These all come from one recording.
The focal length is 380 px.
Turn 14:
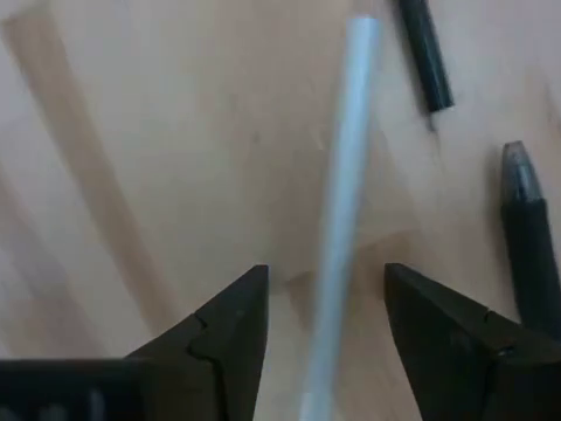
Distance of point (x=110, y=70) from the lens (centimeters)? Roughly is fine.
11 centimetres.
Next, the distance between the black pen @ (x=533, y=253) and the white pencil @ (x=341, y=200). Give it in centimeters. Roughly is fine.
5 centimetres.
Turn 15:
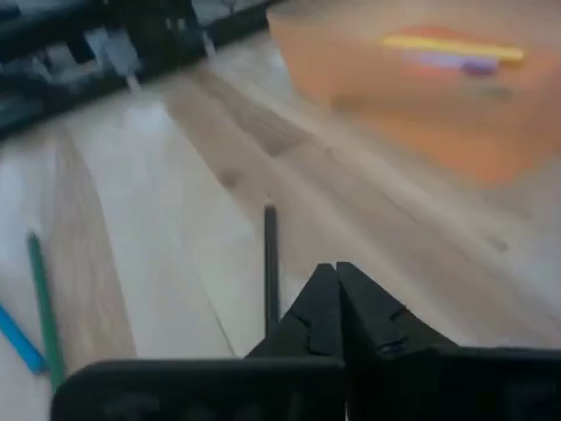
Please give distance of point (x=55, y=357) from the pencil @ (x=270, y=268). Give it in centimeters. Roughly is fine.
12 centimetres.
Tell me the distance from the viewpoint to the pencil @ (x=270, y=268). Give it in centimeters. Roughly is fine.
21 centimetres.
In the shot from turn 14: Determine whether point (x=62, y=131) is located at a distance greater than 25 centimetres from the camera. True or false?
False.
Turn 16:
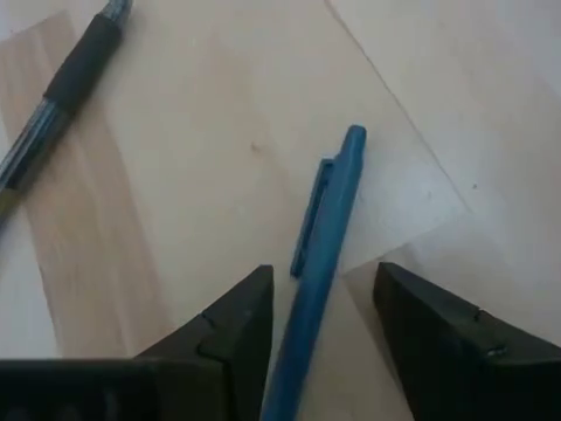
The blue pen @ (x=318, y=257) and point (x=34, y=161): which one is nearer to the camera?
The blue pen @ (x=318, y=257).
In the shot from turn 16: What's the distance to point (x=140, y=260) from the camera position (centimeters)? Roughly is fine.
12 centimetres.
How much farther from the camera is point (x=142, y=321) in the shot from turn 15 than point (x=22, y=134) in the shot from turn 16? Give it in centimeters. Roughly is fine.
7 centimetres.
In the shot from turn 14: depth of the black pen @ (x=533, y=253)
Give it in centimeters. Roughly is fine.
10 centimetres.
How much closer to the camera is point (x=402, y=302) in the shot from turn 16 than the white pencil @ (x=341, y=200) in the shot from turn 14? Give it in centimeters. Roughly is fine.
2 centimetres.
